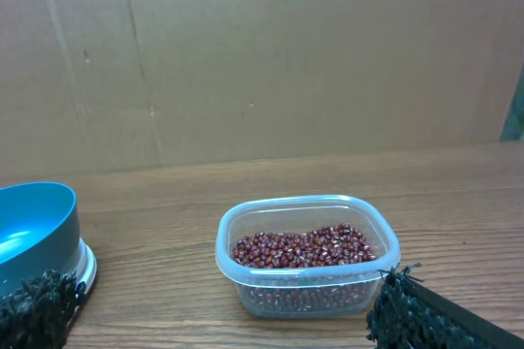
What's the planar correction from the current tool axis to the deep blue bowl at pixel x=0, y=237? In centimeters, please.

Left by 27.3 cm and down by 15.3 cm.

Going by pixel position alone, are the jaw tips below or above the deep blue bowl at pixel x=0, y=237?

Below.

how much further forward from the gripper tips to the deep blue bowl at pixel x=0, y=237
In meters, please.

About 0.231 m.

